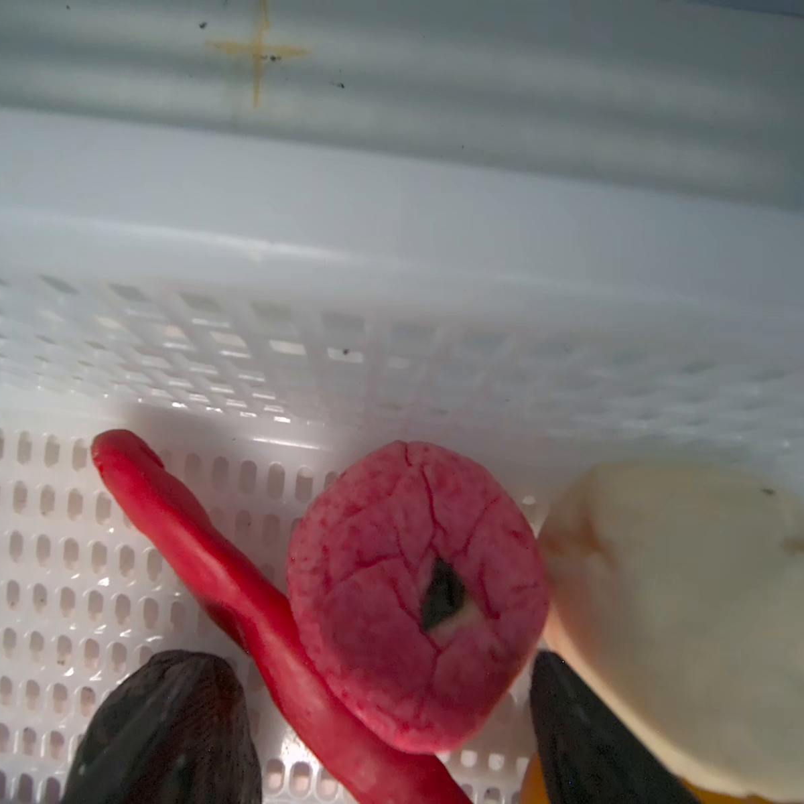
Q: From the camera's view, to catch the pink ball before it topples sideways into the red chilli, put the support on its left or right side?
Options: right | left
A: left
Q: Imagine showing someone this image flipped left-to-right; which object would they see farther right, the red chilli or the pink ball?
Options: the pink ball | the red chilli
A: the red chilli
